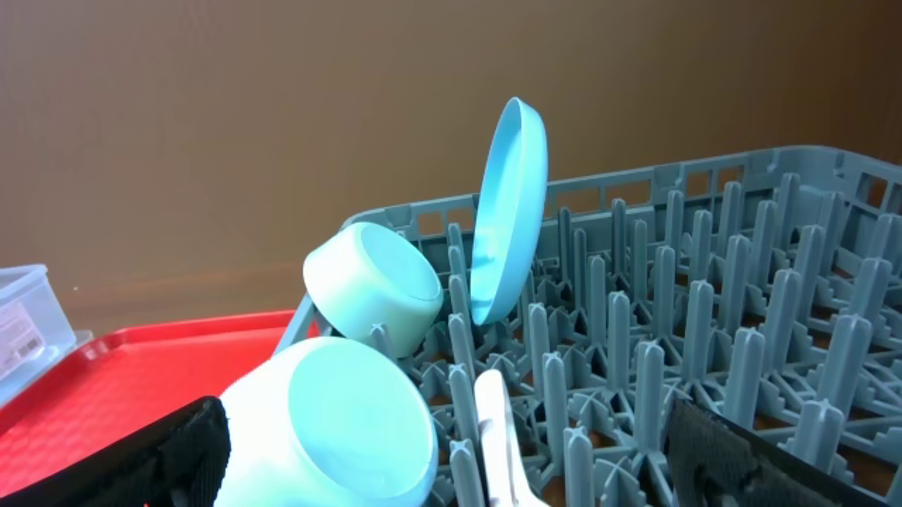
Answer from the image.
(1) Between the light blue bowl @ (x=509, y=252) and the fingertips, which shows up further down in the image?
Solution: The fingertips.
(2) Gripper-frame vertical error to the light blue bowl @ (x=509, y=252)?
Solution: 5.4 cm down.
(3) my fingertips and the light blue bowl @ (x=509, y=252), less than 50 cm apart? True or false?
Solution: True.
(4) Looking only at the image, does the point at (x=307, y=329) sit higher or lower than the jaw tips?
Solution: Higher.
